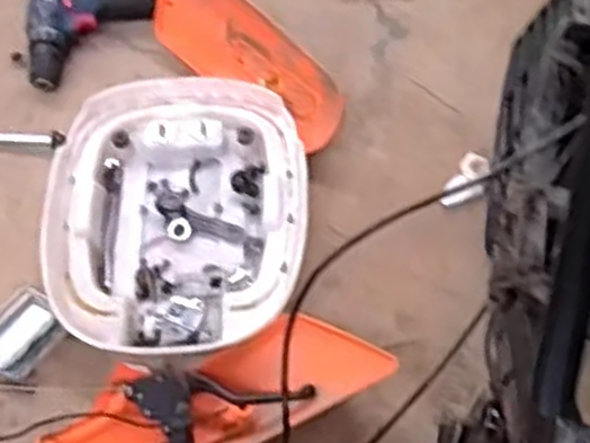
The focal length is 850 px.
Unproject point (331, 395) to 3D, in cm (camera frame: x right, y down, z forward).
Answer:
(3.6, 16.4, 79.6)

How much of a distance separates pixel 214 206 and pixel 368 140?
0.224m

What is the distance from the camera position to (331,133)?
0.987 meters

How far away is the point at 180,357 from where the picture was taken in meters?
0.846

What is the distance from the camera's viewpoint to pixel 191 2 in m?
1.115

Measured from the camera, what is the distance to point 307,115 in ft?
3.432

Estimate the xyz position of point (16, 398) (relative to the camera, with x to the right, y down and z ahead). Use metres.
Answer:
(-0.272, 0.174, 0.849)

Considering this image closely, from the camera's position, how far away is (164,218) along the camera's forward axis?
95.2cm

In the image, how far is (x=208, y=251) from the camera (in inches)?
36.34

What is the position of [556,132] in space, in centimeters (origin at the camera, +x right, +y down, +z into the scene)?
(22.0, -7.4, 69.6)

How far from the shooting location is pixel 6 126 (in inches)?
41.24

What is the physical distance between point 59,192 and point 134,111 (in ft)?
0.501

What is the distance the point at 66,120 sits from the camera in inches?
41.75

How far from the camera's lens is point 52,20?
112.1 centimetres
